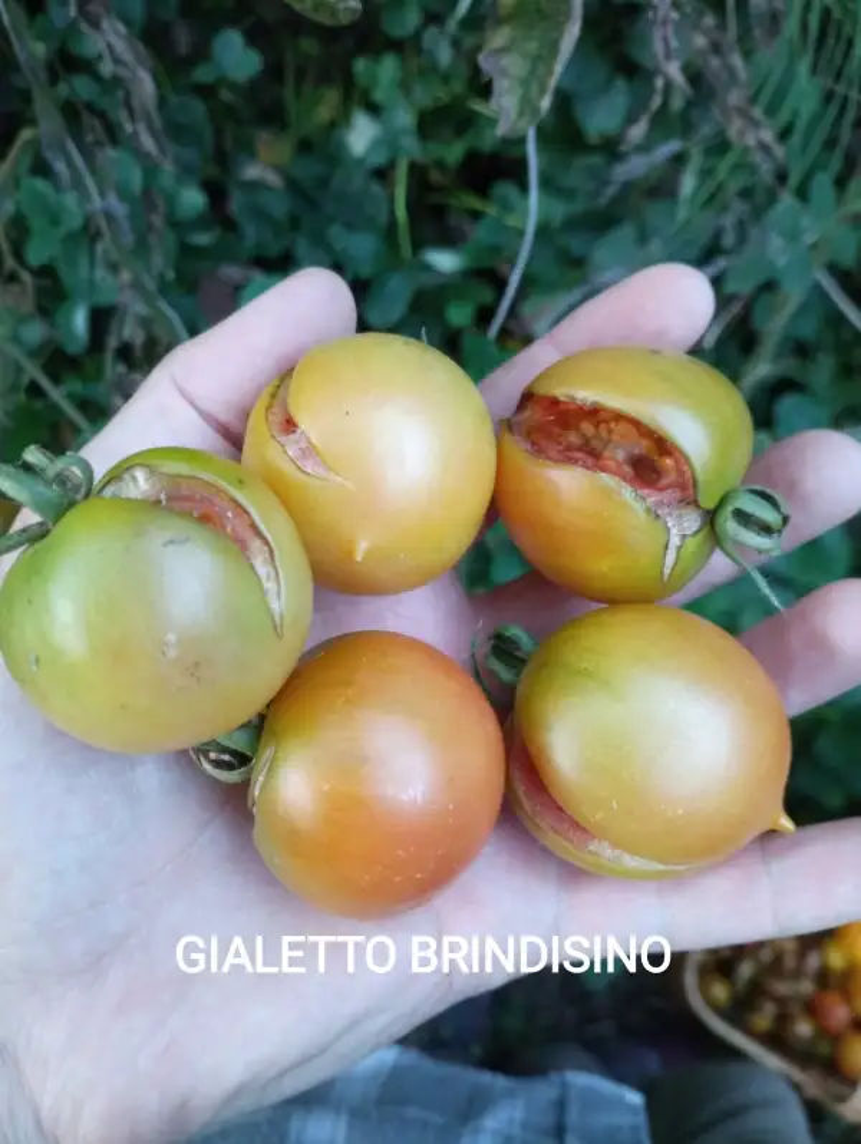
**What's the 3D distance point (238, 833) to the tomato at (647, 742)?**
7 cm

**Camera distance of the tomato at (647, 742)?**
25 cm

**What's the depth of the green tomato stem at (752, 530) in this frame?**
26 cm

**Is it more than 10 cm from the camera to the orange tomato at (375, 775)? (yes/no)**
Yes

